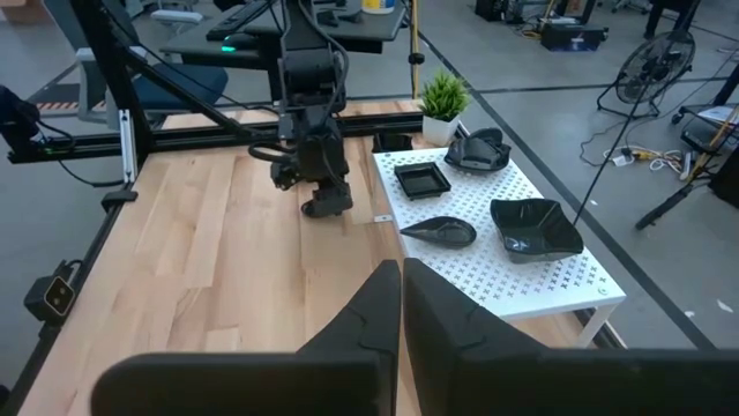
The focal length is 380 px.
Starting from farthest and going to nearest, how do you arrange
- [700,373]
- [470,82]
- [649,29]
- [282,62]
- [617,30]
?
[617,30], [649,29], [470,82], [282,62], [700,373]

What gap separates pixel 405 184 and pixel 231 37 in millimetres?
983

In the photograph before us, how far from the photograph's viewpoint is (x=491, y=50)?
13.119 feet

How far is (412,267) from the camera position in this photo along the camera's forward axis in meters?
0.10

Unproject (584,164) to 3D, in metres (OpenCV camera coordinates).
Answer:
(1.419, -0.295, 2.413)

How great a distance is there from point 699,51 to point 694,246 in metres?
3.17

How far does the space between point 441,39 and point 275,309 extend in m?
4.35

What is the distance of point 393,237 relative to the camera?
2.146ft

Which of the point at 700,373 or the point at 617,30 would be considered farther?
the point at 617,30

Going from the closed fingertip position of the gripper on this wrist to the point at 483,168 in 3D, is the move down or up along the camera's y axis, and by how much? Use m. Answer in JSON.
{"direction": "up", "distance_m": 0.080}

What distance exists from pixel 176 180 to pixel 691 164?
2.97 metres

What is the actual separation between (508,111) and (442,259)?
9.358ft

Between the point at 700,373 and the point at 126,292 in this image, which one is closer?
the point at 700,373

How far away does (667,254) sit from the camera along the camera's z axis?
1832 millimetres

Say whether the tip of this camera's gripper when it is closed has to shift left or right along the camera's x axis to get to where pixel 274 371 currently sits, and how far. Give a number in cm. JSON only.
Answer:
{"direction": "left", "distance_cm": 1.9}

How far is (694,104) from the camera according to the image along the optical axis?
9.872 feet

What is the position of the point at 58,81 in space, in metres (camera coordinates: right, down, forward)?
(-2.446, -1.020, 2.931)

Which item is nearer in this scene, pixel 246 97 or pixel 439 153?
pixel 439 153

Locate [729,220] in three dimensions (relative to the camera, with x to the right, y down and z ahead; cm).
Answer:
(197.8, 5.5, 201.8)

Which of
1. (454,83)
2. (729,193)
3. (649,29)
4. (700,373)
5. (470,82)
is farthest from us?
(649,29)

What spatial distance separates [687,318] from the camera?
156.0 cm

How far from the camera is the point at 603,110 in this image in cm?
298.0

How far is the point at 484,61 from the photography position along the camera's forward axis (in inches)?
147.08

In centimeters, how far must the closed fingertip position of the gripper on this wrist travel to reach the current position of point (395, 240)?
54.1

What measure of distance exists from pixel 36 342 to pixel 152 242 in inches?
7.89

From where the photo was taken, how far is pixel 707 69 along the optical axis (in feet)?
11.31

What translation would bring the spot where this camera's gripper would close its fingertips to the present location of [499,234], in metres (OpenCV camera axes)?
(0.143, 0.009, 0.323)
